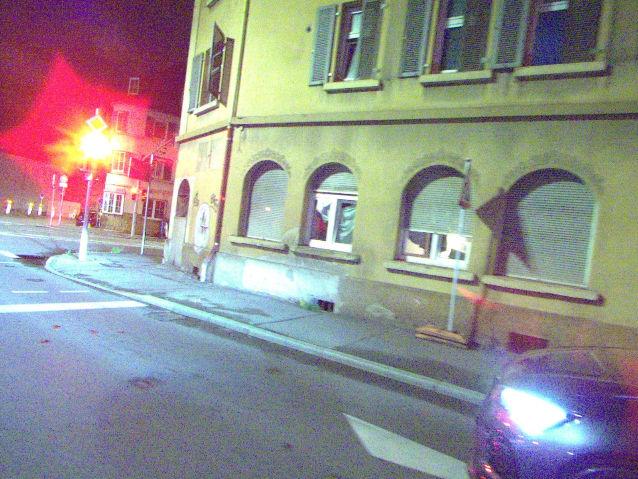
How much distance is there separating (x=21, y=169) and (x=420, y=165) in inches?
3129

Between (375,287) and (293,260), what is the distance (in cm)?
206

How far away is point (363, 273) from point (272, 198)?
299cm

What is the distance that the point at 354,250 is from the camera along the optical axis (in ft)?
26.1

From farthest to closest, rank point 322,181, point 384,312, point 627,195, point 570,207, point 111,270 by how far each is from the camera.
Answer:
point 111,270, point 322,181, point 384,312, point 570,207, point 627,195

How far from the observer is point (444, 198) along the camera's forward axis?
287 inches

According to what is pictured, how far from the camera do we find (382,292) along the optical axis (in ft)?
24.6

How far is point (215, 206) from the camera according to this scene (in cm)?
1033

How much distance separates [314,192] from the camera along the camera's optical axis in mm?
8875

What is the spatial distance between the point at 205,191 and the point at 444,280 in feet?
23.2

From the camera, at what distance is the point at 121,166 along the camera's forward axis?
35948 mm

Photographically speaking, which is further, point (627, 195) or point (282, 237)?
point (282, 237)

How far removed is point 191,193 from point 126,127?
23910mm

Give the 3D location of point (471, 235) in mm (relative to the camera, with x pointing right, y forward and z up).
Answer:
(2777, 6987, 69)

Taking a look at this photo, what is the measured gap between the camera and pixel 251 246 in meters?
9.39

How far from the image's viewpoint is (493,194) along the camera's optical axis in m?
6.65

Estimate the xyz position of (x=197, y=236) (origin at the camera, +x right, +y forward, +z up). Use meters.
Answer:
(-3.38, 11.18, 0.07)

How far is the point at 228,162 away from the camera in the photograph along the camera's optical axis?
9877 millimetres

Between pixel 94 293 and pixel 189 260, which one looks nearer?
pixel 94 293

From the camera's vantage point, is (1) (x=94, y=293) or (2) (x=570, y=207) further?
(1) (x=94, y=293)

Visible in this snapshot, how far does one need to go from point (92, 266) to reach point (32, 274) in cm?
212

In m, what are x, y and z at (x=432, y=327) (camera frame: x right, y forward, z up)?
(1.95, 6.61, -1.46)

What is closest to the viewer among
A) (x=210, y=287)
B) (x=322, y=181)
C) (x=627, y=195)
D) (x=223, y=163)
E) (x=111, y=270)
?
(x=627, y=195)
